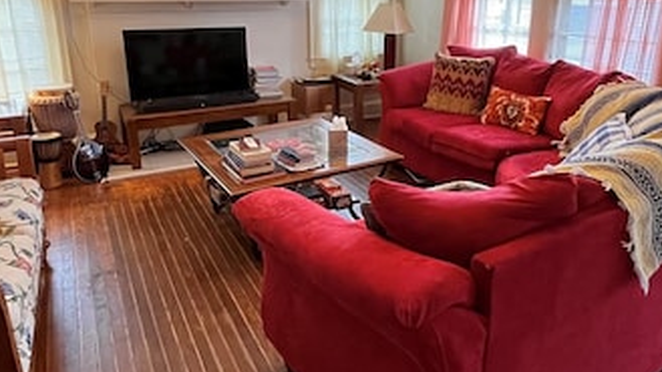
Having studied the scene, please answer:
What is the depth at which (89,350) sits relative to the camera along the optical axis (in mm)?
2134

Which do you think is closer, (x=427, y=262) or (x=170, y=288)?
(x=427, y=262)

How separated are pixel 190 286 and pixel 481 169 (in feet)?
5.52

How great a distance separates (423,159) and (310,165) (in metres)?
1.02

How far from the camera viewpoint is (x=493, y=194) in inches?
48.8

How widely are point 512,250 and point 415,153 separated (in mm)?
2330

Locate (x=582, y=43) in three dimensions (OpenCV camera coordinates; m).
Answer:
(1.83, -1.04, 3.43)

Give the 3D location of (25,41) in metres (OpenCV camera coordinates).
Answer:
(-2.25, -1.10, 3.85)

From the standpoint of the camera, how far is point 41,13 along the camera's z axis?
382 cm

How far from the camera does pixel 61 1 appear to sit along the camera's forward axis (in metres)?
3.85

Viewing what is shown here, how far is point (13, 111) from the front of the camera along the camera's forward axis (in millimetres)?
3914

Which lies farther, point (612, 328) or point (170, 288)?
point (170, 288)

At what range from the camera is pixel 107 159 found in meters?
3.84

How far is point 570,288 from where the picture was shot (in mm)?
1288

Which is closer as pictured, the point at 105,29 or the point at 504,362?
the point at 504,362

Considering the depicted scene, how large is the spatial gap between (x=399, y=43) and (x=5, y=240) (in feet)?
13.3

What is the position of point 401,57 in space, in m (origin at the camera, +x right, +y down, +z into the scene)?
(0.77, -1.38, 5.21)

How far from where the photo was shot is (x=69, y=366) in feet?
6.76

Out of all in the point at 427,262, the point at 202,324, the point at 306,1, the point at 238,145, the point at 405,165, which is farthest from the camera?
the point at 306,1

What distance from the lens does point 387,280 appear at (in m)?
1.12

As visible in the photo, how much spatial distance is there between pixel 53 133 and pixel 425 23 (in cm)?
335

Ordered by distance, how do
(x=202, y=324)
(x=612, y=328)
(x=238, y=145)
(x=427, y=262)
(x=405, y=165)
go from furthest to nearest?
(x=405, y=165) > (x=238, y=145) > (x=202, y=324) > (x=612, y=328) > (x=427, y=262)

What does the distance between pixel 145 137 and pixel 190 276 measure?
89.6 inches
